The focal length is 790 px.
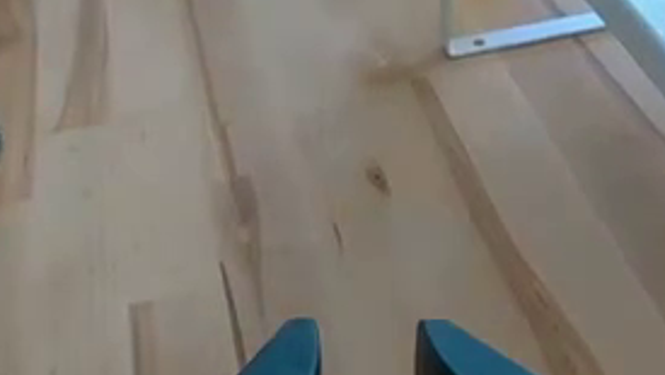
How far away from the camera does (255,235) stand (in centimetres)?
37.5

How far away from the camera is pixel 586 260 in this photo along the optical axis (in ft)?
1.17

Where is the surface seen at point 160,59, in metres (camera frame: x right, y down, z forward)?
(-0.104, -0.077, 0.476)

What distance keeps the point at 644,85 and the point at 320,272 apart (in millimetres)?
213

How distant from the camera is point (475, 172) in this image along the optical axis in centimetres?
39.6

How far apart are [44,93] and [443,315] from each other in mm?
273

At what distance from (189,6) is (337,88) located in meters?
0.13

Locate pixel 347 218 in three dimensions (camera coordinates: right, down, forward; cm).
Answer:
(0.7, 1.5, 38.0)

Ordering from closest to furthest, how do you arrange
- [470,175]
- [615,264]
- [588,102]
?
[615,264] < [470,175] < [588,102]

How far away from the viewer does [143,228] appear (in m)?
0.38

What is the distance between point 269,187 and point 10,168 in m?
0.14

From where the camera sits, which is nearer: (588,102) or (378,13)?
(588,102)

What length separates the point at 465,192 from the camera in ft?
1.27

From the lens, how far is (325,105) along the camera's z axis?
0.44m

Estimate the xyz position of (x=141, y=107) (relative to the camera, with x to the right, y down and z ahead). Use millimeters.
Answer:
(-109, -45, 446)

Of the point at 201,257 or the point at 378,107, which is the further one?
the point at 378,107

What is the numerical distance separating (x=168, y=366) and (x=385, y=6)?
275 mm

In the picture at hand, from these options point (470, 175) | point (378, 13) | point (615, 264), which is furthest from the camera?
point (378, 13)

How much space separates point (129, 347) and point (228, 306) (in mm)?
46

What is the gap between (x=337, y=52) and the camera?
18.47 inches

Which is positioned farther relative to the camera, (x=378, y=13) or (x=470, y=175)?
(x=378, y=13)

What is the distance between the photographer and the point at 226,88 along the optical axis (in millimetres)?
452

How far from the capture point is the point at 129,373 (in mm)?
327
